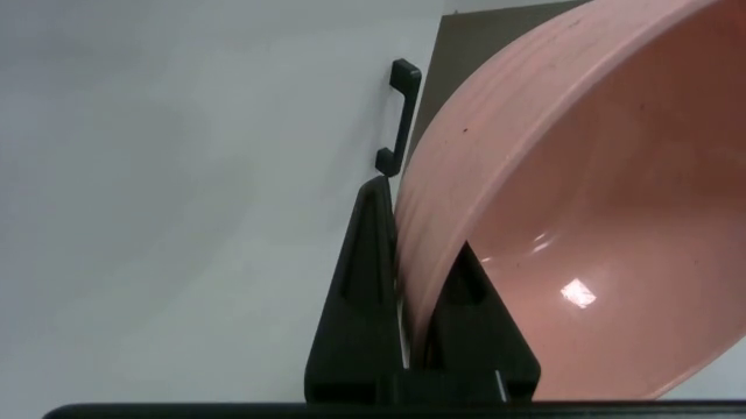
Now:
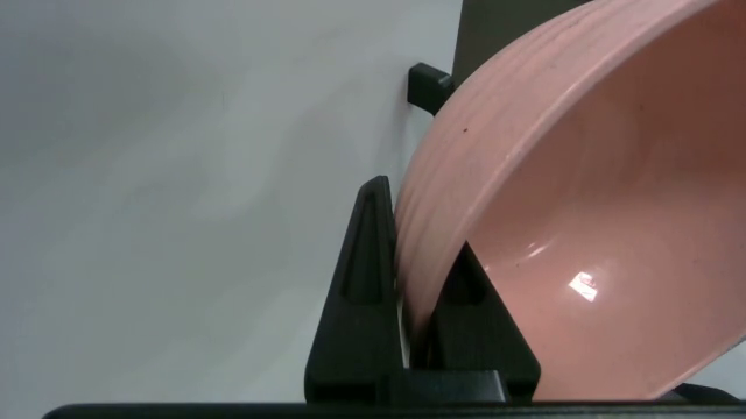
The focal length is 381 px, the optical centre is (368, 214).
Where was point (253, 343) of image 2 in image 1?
[238, 248]
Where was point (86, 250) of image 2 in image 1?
[164, 135]
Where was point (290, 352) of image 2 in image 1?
[263, 269]
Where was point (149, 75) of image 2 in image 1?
[223, 47]
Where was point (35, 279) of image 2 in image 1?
[137, 142]
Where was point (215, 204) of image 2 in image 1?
[237, 132]
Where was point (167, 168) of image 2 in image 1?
[217, 100]
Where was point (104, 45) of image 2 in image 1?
[206, 28]
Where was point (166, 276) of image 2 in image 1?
[199, 169]
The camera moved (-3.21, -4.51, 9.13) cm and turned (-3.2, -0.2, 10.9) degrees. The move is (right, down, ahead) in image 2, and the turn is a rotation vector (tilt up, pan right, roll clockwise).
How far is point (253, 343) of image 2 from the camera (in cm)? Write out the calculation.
Same point in image 1: (238, 248)
Lens distortion: small
Without the rotation = (238, 248) rotated by (3.2, 0.2, -10.9) degrees = (247, 250)
Shift in y = 250 - 343 = -93 px
Pixels from centre = 250 - 214 = 36 px
Depth = (focal length * move down - pixels from centre * move ahead) / shift = (381 * (-4.51) - 36 * 9.13) / (-93) = (-1718.31 - 328.68) / (-93) = -2046.99 / (-93) = 22.0 cm
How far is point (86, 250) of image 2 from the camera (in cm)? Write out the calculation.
Same point in image 1: (164, 135)
Lens distortion: small
Without the rotation = (164, 135) rotated by (3.2, 0.2, -10.9) degrees = (150, 153)
Shift in y = 153 - 250 = -97 px
Pixels from centre = 153 - 214 = -61 px
Depth = (focal length * move down - pixels from centre * move ahead) / shift = (381 * (-4.51) - (-61) * 9.13) / (-97) = (-1718.31 - (-556.93)) / (-97) = -1161.38 / (-97) = 12.0 cm
